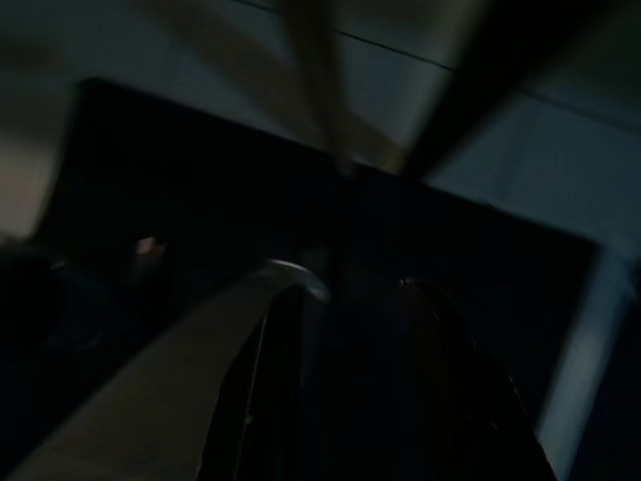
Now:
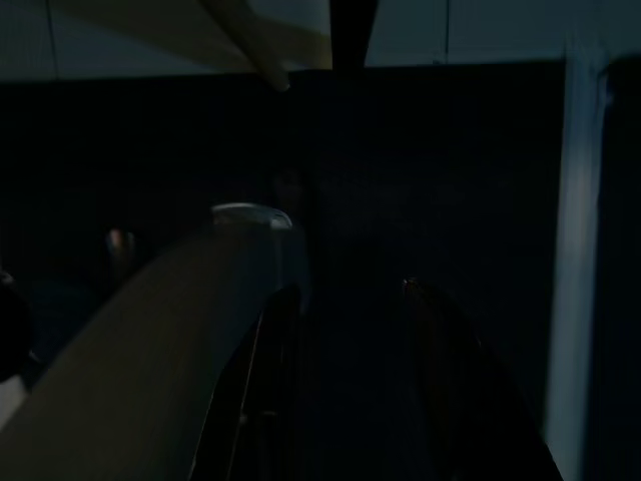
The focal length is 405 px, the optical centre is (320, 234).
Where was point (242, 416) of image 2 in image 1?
on the gripper
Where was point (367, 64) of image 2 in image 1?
[424, 182]
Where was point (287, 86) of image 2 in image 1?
[350, 175]
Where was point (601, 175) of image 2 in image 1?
[607, 362]
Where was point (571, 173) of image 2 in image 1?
[579, 348]
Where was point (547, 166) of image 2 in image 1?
[558, 333]
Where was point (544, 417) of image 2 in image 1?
out of view
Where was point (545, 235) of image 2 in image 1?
[536, 397]
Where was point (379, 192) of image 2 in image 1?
[395, 296]
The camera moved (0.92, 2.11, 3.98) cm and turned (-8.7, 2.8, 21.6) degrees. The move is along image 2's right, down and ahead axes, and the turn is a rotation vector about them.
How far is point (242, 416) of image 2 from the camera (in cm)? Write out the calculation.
Match in image 1: it moves with the camera, so can't triangulate
Estimated depth ≈ 6.6 cm
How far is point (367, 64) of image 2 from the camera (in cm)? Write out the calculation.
Match in image 1: (424, 182)
Lens distortion: small
Corrected for the turn = (424, 182) rotated by (8.7, -2.8, -21.6) degrees = (368, 88)
Disparity in y = 88 - 64 = 24 px
Pixels from centre = 88 - 234 = -146 px
Depth = (focal length × move down - pixels from centre × move ahead) / disparity = (405 × 2.11 - (-146) × 3.98) / 24 = (854.55 - (-581.08)) / 24 = 1435.63 / 24 = 59.8 cm
